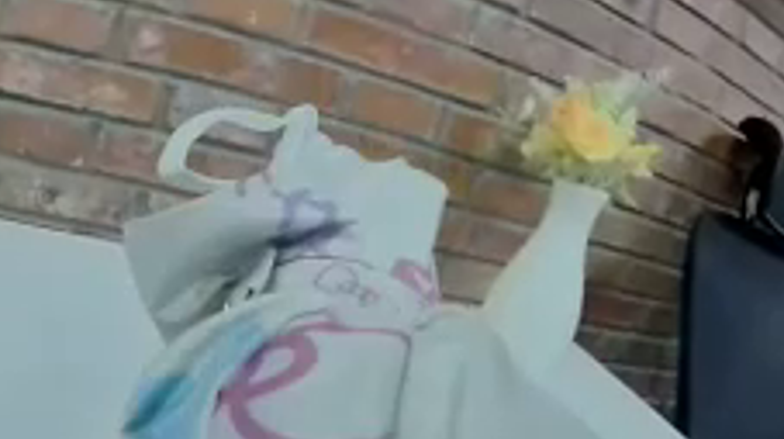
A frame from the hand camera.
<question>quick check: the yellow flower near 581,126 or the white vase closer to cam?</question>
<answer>the yellow flower</answer>
